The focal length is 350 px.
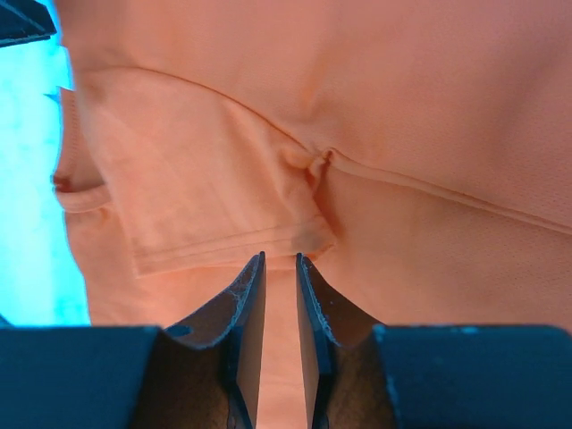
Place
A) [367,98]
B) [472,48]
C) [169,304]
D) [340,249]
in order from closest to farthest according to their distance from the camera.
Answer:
1. [472,48]
2. [367,98]
3. [340,249]
4. [169,304]

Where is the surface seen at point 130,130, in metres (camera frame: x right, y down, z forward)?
(-0.098, -0.054, 0.221)

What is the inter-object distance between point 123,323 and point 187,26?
8.93 inches

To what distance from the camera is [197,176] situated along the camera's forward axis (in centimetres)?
20.2

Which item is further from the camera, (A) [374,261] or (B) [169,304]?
(B) [169,304]

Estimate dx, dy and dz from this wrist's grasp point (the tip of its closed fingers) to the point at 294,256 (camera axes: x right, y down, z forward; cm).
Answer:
(0.7, 0.0, 3.2)

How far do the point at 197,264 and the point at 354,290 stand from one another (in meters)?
0.102

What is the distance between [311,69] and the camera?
0.502ft

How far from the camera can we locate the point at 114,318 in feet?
0.942

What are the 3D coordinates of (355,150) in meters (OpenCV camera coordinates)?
(0.031, -0.028, 0.152)

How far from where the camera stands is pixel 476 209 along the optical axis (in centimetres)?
13.4

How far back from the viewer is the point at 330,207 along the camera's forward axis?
0.165 m

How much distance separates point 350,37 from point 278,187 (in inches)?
2.93

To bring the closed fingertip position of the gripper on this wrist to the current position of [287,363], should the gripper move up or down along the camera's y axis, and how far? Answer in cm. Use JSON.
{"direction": "down", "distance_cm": 6.5}

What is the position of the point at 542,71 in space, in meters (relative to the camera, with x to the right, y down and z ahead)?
(0.085, -0.047, 0.114)

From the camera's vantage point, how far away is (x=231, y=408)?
7.2 centimetres

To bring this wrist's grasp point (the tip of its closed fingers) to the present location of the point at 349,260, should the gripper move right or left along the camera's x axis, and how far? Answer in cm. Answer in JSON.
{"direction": "right", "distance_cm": 3.3}

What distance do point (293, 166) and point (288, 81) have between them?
0.039 metres

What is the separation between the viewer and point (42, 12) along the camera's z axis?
0.177 meters

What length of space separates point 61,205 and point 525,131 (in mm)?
313

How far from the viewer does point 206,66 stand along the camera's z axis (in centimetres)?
18.1

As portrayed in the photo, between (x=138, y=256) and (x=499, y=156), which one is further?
(x=138, y=256)

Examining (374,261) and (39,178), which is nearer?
(374,261)

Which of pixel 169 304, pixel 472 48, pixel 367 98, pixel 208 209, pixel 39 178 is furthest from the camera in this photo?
pixel 39 178

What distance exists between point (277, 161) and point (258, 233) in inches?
1.64

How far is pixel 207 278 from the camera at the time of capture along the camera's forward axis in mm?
218

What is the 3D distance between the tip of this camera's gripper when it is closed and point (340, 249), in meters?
0.034
